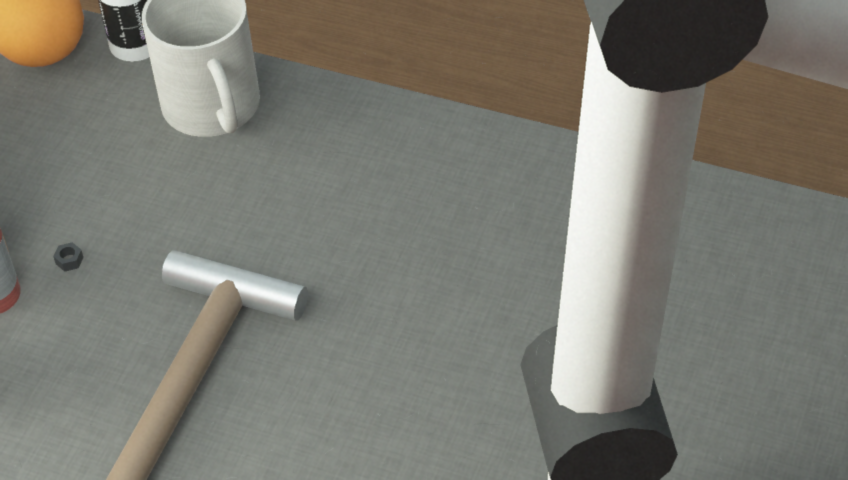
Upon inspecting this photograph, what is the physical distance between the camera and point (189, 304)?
4.734 feet

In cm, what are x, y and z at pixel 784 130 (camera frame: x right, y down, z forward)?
(45.9, -13.9, 240.0)

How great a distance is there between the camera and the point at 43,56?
5.175 ft

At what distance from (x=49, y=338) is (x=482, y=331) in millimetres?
328

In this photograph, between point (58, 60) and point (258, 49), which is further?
point (258, 49)

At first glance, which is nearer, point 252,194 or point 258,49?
point 252,194

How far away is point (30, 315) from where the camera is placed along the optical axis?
1.443 metres

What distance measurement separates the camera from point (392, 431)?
1361 millimetres

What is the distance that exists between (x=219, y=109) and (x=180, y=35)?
0.081 m

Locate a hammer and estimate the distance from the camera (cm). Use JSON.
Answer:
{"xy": [200, 346], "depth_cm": 138.7}

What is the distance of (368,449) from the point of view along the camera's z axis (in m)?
1.352

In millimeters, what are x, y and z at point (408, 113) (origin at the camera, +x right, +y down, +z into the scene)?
(-13, -105, 1561)

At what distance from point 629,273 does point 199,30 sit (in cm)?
67.0

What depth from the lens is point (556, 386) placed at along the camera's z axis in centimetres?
111.3

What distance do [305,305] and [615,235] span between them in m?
0.495

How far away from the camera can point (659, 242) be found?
988 millimetres

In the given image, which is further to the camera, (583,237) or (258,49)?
(258,49)

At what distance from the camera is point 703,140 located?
239.5 centimetres
